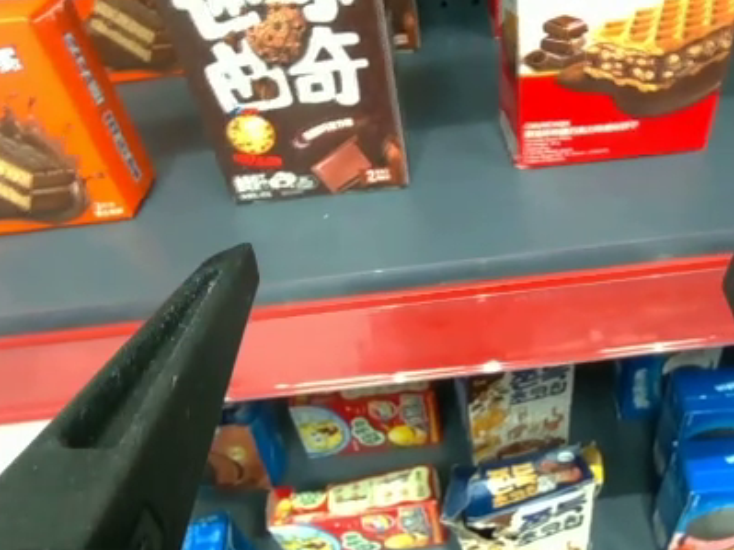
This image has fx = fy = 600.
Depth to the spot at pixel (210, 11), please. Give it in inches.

10.2 inches

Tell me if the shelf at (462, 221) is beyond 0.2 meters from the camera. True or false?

True

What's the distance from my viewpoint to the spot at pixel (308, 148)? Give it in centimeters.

29.7 centimeters

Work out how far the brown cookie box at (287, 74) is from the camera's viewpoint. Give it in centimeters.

27.4 centimeters

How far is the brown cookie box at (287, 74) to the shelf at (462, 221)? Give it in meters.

0.101 meters

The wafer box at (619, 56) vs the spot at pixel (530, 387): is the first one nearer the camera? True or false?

True

